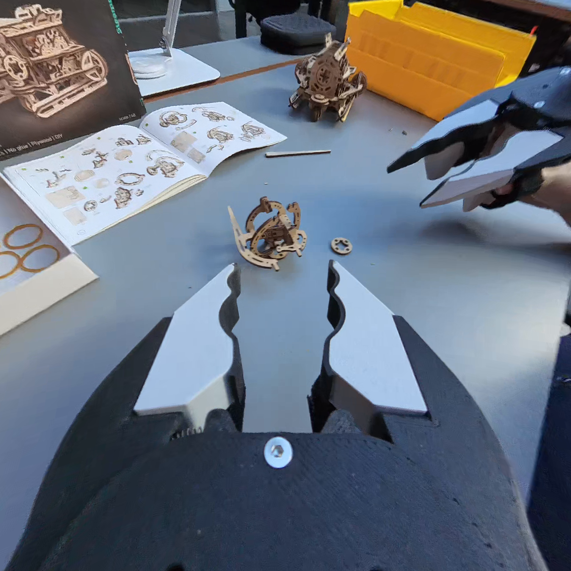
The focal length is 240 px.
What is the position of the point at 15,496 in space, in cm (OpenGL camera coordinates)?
(-14.5, -11.3, -12.9)

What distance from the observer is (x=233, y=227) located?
21.4 cm

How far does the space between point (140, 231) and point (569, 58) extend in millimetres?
2146

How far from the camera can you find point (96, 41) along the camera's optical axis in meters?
0.260

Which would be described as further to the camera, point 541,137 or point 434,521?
point 541,137

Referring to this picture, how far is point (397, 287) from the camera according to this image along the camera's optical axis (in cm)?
22.9

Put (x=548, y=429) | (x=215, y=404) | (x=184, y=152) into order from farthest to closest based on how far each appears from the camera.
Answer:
(x=184, y=152) > (x=548, y=429) > (x=215, y=404)

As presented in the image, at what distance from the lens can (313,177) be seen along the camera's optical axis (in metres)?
0.311

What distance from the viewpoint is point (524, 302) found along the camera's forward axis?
236mm

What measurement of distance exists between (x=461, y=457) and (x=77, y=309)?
0.241m

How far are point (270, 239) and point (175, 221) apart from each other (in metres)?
0.104

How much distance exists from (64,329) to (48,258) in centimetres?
7.4

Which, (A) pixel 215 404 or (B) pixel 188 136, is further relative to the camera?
(B) pixel 188 136

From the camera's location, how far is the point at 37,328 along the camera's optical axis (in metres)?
0.175

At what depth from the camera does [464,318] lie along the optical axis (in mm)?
219

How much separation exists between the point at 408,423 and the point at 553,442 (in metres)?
0.210

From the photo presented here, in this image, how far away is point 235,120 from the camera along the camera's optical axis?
0.357 metres

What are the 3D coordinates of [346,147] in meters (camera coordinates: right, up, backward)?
(0.092, 0.208, -0.359)

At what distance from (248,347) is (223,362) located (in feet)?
0.371

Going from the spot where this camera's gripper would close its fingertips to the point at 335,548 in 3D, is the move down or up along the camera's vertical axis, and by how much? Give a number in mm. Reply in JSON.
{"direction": "down", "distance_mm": 57}

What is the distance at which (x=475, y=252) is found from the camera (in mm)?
266

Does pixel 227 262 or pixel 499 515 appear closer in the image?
pixel 499 515

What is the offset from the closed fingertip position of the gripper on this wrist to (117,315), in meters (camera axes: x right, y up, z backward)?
(-0.130, -0.038, -0.034)

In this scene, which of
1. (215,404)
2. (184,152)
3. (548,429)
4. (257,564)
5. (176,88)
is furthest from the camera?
(176,88)

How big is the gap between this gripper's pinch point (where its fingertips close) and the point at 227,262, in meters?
0.090

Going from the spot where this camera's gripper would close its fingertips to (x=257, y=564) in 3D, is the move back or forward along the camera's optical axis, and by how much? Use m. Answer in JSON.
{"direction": "back", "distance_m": 0.115}

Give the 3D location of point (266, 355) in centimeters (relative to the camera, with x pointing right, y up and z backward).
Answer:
(-1.5, -5.3, -18.3)
